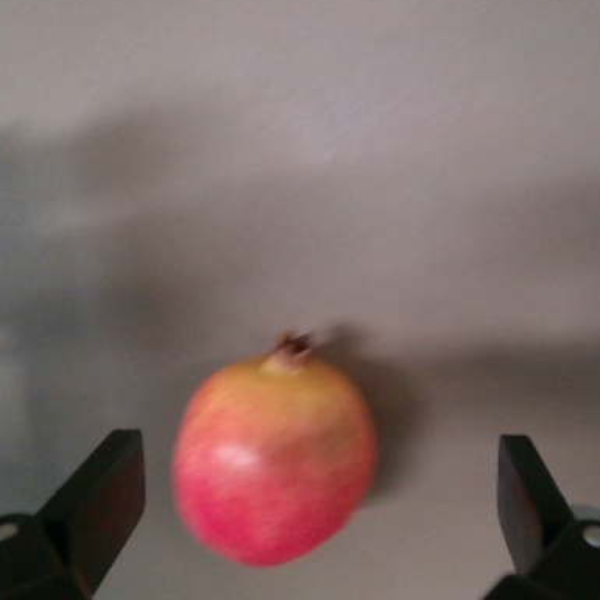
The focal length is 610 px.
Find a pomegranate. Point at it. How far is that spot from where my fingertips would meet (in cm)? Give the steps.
Where the fingertips would meet: pixel (325, 448), depth ≈ 16.4 cm
Pomegranate: pixel (273, 471), depth ≈ 20.4 cm
Ahead = object depth - fingertip depth = 20.4 - 16.4 = 4.0 cm
Right of the fingertips ≈ -2.0 cm
Down from the fingertips ≈ 2.3 cm
Distance = √(ahead² + right² + down²) = √(4.0² + (-2.0)² + 2.3²) = 5.0 cm
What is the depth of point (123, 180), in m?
0.284
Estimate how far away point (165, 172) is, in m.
0.277
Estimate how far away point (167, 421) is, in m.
0.296
